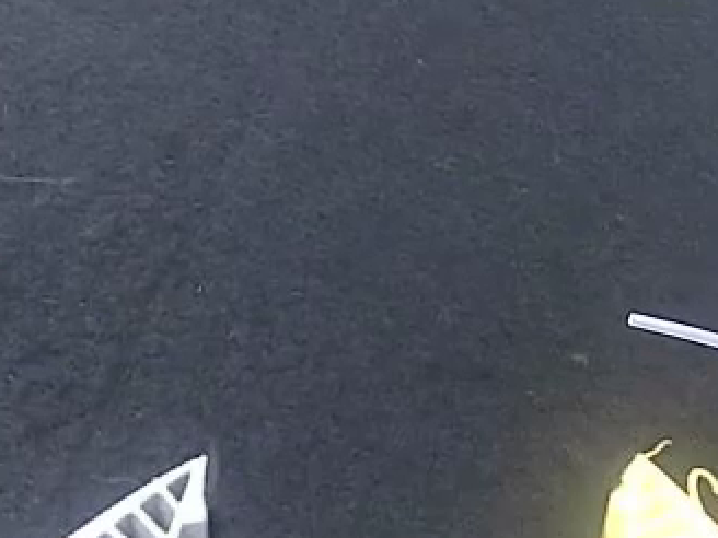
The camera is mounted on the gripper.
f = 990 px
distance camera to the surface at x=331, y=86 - 0.352 m.
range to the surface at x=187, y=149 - 0.313 m.
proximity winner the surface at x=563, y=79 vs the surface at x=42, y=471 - The surface at x=42, y=471.
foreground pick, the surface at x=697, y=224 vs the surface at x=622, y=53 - The surface at x=697, y=224.
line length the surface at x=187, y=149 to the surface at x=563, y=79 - 0.155 m.
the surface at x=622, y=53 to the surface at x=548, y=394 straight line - 0.183 m.
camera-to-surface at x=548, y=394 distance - 0.271 m.
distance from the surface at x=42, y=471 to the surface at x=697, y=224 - 0.228 m.
